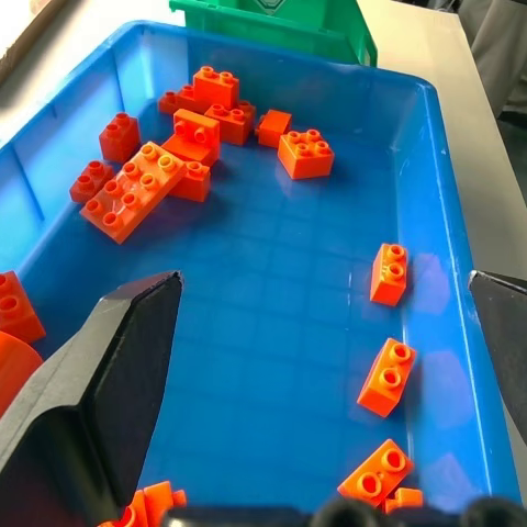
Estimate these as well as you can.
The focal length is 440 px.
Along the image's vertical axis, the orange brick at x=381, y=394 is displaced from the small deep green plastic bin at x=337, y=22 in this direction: down.
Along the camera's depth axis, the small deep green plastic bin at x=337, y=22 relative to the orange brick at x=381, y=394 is farther.
